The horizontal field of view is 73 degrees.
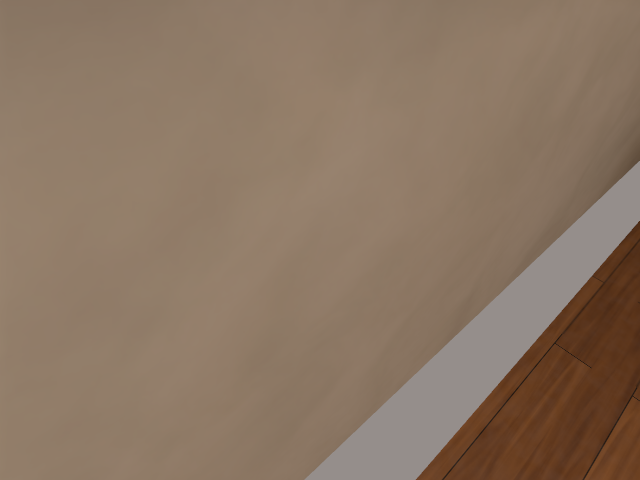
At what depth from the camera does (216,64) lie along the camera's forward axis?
322mm

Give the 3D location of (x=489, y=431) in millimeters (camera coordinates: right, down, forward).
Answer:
(503, 568, 1275)

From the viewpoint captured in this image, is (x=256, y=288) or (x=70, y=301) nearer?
(x=70, y=301)

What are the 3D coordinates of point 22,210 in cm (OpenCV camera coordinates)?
(-19.6, -1.9, 28.3)

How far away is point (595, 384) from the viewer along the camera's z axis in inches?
55.42

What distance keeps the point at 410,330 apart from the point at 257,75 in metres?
0.861

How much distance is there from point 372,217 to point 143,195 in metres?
0.354

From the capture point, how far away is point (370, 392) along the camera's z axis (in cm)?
113.8

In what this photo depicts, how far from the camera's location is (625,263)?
1841mm

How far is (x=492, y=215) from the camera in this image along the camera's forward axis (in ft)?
3.389

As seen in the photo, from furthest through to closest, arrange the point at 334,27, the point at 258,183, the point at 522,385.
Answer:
1. the point at 522,385
2. the point at 258,183
3. the point at 334,27

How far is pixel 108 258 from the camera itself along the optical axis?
13.73 inches

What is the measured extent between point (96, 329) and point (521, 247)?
141.8cm

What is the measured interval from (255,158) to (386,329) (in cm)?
64.2

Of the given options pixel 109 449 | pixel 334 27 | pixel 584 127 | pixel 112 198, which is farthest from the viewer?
pixel 584 127

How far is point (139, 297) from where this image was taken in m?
0.395

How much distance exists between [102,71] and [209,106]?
0.083m

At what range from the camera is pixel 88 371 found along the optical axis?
0.401 metres

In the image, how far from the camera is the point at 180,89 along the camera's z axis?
0.313 metres

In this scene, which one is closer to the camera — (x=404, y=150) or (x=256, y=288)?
(x=256, y=288)

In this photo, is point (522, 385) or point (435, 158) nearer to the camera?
point (435, 158)

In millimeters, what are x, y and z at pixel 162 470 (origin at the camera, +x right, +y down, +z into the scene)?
(-219, 320, 597)

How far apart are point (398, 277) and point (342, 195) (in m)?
0.337
